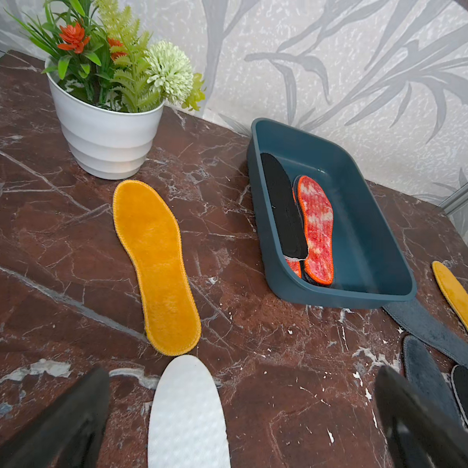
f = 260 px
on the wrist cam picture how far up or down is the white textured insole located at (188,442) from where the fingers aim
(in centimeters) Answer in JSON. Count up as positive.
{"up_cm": -18.0}
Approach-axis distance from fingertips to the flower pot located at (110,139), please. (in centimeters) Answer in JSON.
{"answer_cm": 26.1}
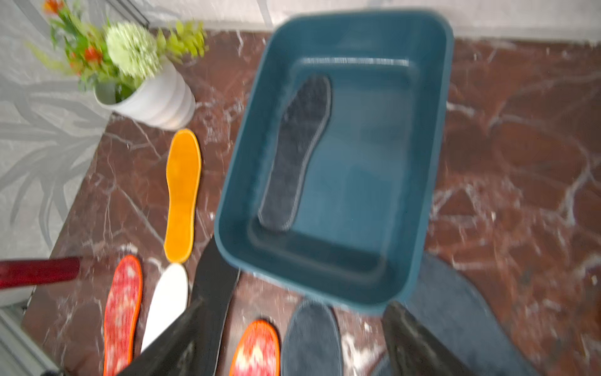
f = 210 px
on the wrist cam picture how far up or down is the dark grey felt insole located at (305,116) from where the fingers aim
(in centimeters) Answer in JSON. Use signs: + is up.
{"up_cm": 3.3}
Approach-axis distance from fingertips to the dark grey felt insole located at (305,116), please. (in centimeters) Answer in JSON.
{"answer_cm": 29.4}
